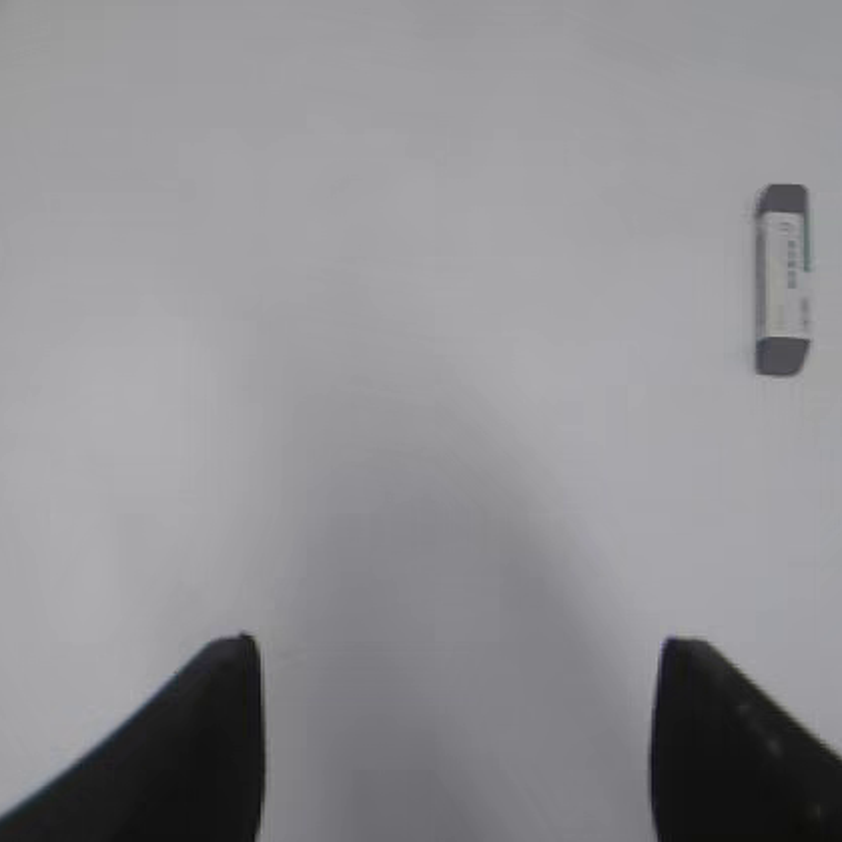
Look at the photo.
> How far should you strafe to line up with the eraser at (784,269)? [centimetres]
Just about 11.3 centimetres to the right.
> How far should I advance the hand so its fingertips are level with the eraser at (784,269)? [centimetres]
23.4 centimetres in the pointing direction.
